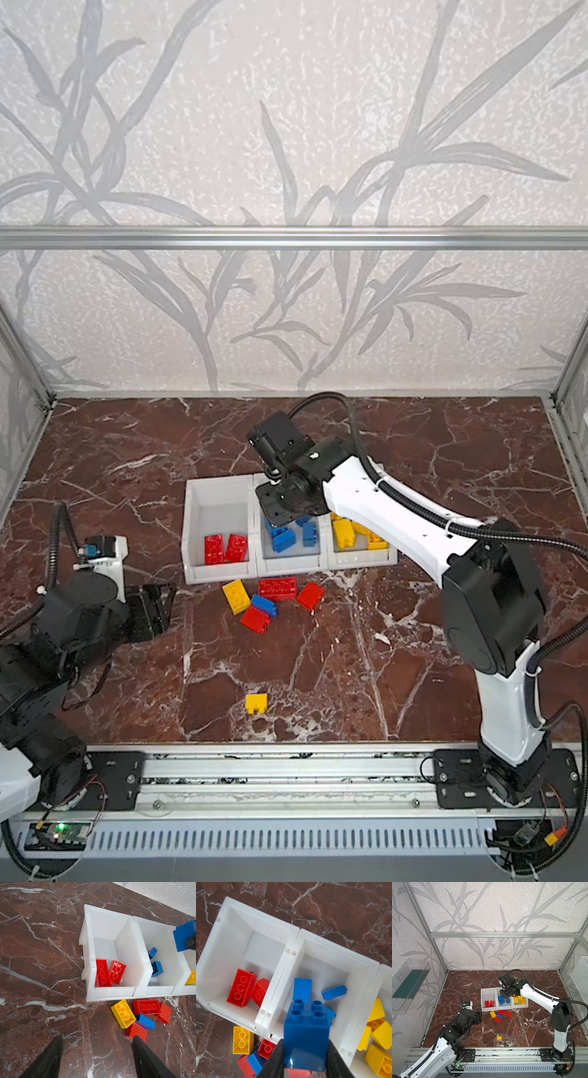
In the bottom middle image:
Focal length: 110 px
The end effector points straight at the blue four-stud brick at <305, 1031> after shifting 0 inches right and 1 inch up.
